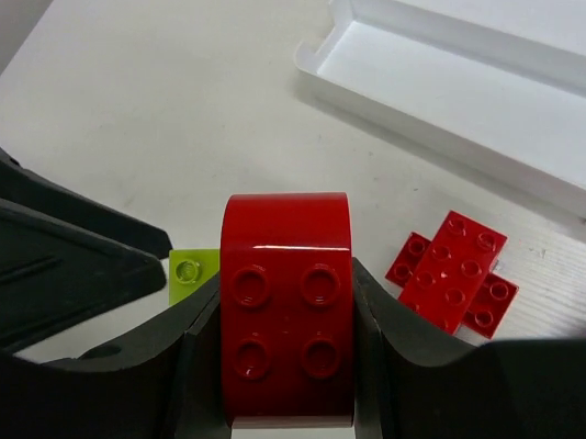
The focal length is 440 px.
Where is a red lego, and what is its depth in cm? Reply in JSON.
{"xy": [284, 244], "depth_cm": 10.3}
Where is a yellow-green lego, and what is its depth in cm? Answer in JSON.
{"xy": [192, 266], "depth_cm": 15.7}
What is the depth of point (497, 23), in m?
0.312
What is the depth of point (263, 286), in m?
0.102
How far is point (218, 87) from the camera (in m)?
0.383
